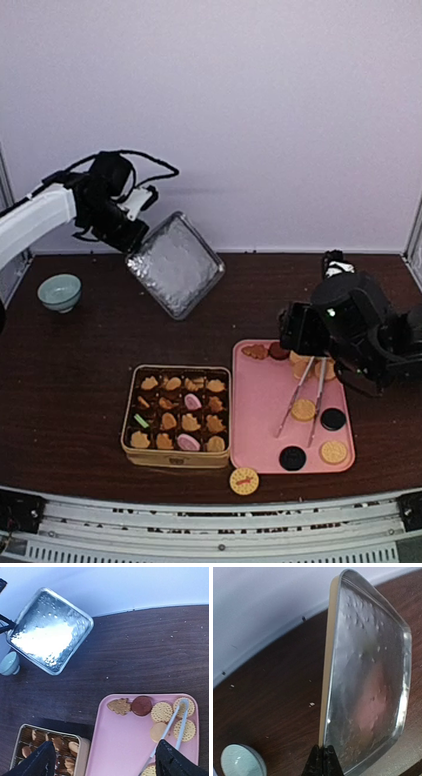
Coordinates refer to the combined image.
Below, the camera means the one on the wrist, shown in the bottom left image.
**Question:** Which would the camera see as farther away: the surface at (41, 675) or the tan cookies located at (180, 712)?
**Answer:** The surface at (41, 675) is deeper.

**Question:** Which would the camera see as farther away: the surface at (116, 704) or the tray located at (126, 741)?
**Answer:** The surface at (116, 704) is deeper.

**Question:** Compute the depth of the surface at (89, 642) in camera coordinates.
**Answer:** Around 0.493 metres.

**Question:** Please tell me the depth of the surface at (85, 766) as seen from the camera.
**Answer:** 0.265 metres, roughly.

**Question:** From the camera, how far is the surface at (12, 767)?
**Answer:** I'd say 0.260 metres.

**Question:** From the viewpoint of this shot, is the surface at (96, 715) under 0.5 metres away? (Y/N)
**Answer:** Y

